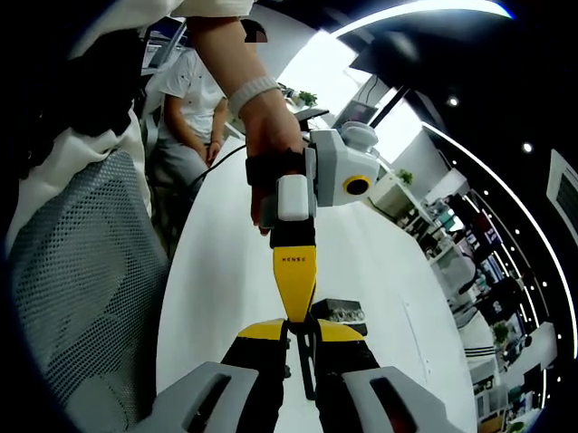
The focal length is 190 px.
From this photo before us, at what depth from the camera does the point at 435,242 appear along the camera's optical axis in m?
3.097

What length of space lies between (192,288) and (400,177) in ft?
14.776

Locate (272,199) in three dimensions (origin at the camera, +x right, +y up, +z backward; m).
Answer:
(-0.014, 0.014, -0.155)

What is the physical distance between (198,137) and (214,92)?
0.764 feet

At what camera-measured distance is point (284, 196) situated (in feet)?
0.423

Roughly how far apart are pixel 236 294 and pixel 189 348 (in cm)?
10.0

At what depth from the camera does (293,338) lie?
9.04 inches

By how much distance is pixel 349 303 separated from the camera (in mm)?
276

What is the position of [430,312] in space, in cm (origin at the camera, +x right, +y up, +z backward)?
(54.0, -36.1, -51.5)

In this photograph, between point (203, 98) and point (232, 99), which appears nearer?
point (232, 99)

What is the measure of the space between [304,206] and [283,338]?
0.081 meters

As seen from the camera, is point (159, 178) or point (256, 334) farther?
point (159, 178)

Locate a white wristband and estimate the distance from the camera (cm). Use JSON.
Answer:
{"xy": [252, 89], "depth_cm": 18.1}

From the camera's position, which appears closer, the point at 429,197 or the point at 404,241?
the point at 404,241

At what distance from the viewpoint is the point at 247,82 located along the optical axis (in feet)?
0.593

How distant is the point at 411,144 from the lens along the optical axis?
166.82 inches

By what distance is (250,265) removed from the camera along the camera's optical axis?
0.929 ft

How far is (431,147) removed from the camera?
4.168 m
